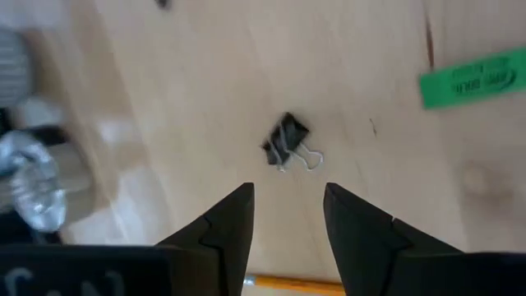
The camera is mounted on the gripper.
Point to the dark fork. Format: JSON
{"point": null}
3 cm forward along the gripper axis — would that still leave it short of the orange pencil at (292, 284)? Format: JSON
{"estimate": true}
